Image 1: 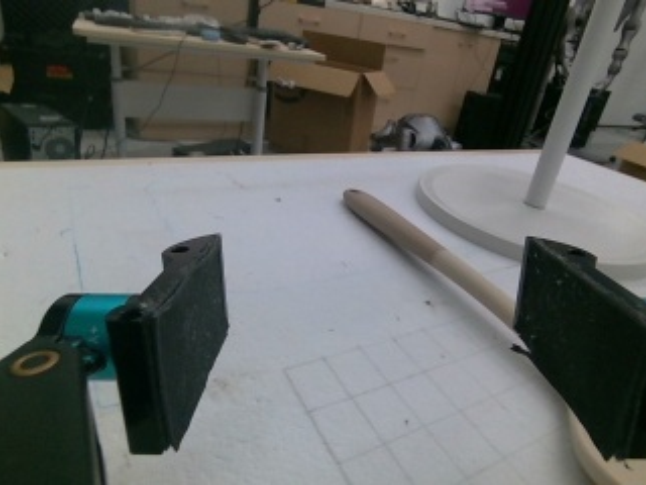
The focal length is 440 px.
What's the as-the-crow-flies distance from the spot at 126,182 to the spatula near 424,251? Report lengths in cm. 23.9 centimetres.
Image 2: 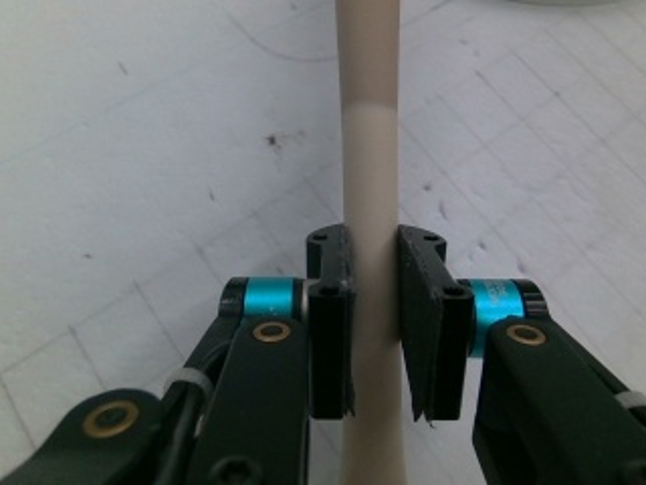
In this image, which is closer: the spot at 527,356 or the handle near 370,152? The spot at 527,356.
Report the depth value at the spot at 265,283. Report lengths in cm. 8.6 centimetres.
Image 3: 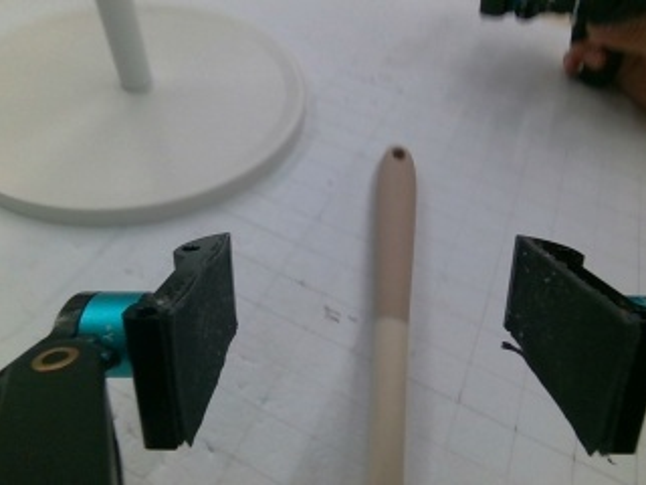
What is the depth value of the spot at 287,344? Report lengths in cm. 19.1 centimetres.
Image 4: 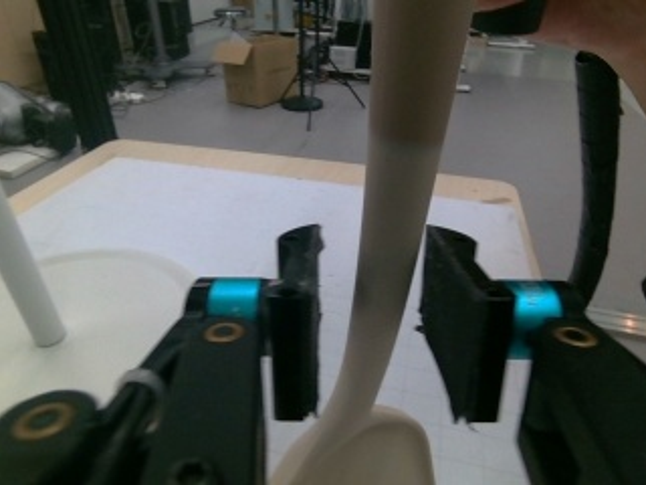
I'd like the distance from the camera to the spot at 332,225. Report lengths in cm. 44.8 centimetres.
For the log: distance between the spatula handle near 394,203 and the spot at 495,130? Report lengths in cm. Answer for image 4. 294.0 centimetres.
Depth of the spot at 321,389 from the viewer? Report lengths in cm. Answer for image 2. 8.0 centimetres.
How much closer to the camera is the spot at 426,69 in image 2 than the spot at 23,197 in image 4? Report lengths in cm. 34.9 centimetres.
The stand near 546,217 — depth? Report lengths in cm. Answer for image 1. 37.5 centimetres.
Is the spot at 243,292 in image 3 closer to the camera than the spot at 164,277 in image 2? No.
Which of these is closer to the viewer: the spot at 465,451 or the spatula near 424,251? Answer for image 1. The spot at 465,451.
